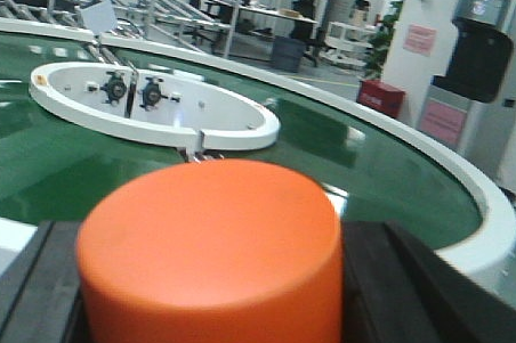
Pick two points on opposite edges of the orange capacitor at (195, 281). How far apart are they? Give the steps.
Actual span ≈ 4.2 cm
Opposite edges: (82, 281), (340, 281)
Span in the image = 340 − 82 = 258 px
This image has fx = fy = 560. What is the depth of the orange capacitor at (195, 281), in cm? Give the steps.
Distance = focal length × actual span ÷ span in the image = 560 × 4.2 ÷ 258 = 9.1 cm
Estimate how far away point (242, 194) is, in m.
0.103
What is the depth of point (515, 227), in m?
1.090
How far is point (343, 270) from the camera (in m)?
0.097
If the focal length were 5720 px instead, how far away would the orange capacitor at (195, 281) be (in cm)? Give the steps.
Distance = focal length × actual span ÷ span in the image = 5720 × 4.2 ÷ 258 = 93.1 cm
